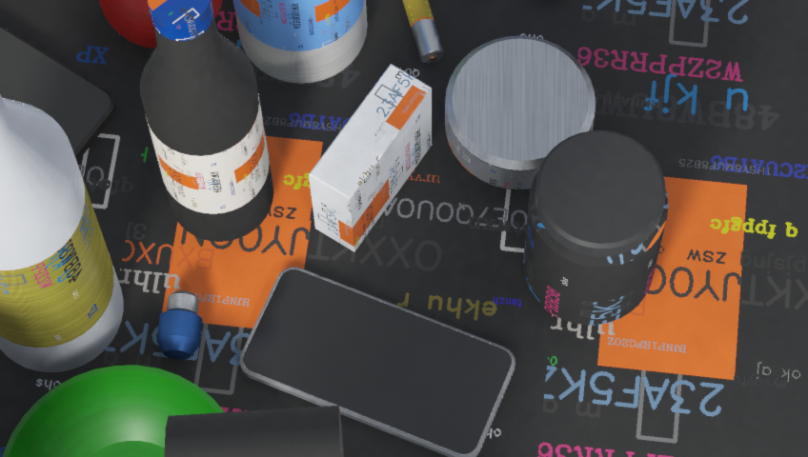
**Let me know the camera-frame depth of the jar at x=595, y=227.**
3.8 feet

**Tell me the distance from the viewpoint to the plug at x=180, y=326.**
4.0 feet

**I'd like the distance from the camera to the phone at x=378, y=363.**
4.1 feet

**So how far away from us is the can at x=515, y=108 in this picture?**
4.2 feet

